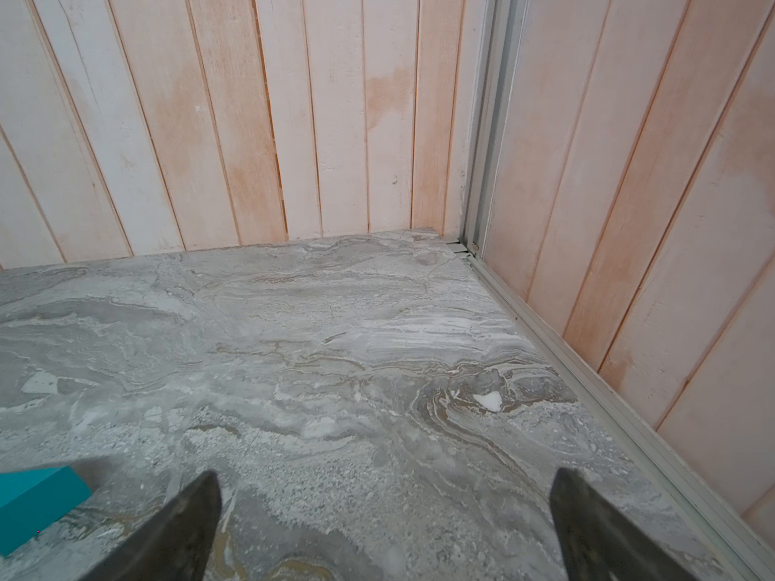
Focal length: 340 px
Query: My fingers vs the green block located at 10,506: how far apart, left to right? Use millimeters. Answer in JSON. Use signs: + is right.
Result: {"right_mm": -196}
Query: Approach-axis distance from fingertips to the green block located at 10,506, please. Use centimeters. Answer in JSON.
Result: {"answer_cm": 4.6}
